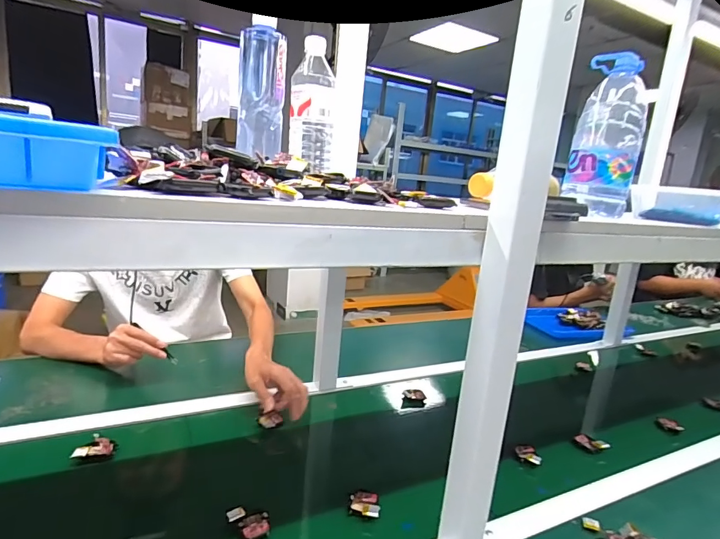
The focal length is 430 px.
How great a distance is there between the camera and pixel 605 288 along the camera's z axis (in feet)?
5.054

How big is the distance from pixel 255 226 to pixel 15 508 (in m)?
1.085

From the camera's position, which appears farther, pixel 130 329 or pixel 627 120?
pixel 130 329

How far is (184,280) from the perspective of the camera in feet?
3.600

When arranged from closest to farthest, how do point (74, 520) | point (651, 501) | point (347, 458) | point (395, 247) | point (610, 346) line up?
point (395, 247), point (651, 501), point (347, 458), point (74, 520), point (610, 346)

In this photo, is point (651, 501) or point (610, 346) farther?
point (610, 346)

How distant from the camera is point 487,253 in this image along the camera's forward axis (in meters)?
0.464

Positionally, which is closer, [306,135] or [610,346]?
[306,135]

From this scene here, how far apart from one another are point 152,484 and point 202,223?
0.999 metres

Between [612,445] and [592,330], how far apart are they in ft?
1.952

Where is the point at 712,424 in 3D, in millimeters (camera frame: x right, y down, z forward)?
(706, 312, 870)

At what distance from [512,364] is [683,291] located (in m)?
1.783

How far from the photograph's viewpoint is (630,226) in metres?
0.651

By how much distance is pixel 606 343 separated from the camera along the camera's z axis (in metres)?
1.237

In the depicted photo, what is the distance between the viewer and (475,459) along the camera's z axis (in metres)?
0.493

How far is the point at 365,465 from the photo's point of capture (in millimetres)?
909

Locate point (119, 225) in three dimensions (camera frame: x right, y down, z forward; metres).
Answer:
(-0.174, -0.032, 0.315)

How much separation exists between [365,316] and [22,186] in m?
2.666

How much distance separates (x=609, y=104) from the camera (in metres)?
0.658

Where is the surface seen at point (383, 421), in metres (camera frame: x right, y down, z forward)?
(0.050, 0.317, 0.903)

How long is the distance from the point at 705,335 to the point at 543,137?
55.03 inches

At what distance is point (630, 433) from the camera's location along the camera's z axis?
33.77 inches

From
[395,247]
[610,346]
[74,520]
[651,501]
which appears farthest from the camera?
[610,346]
